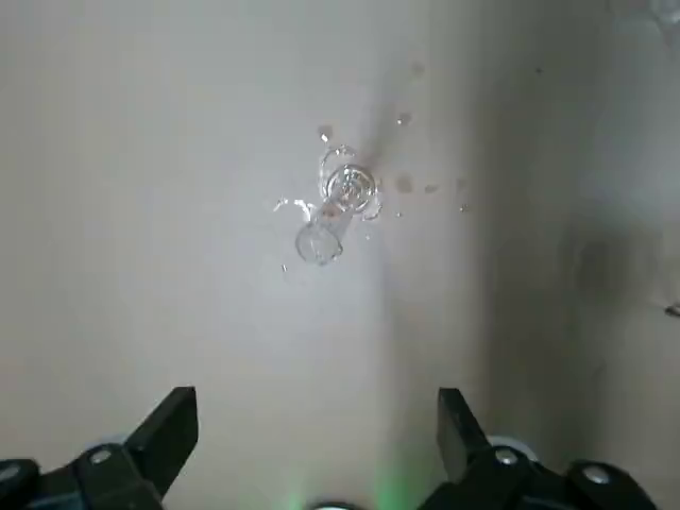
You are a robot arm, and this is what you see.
- From what the wrist cam shows, up or down to be dead-on the cylinder @ (332,208)? Return JSON.
- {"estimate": "up"}
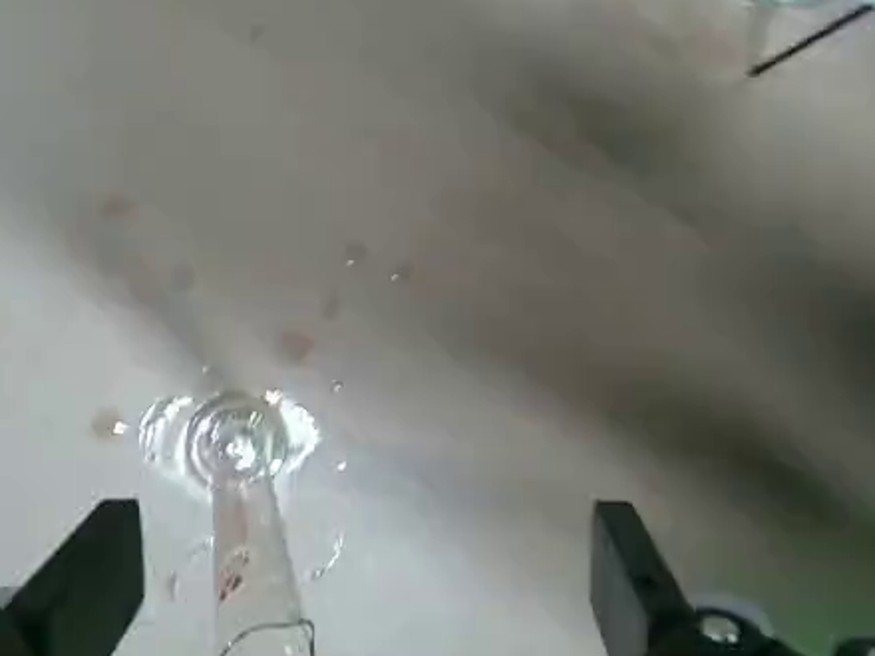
- From what the wrist cam shows, up or down to be dead-on the standing graduated cylinder @ (245,573)? Return JSON.
- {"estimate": "down"}
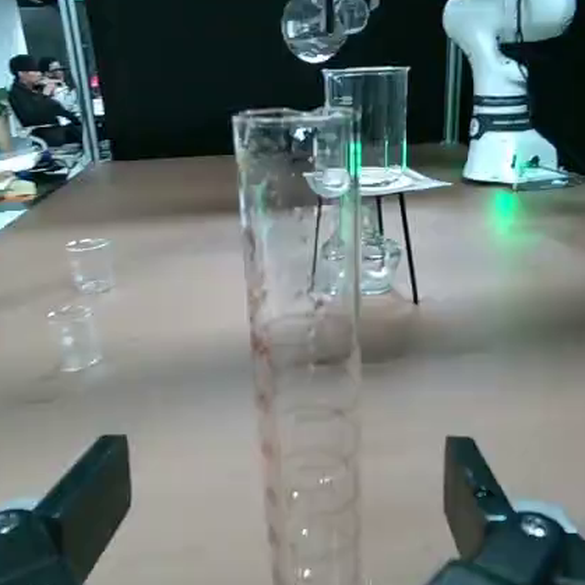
- From what the wrist cam shows, up or down to be dead-on the graduated cylinder @ (300,345)? Return JSON.
- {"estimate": "up"}
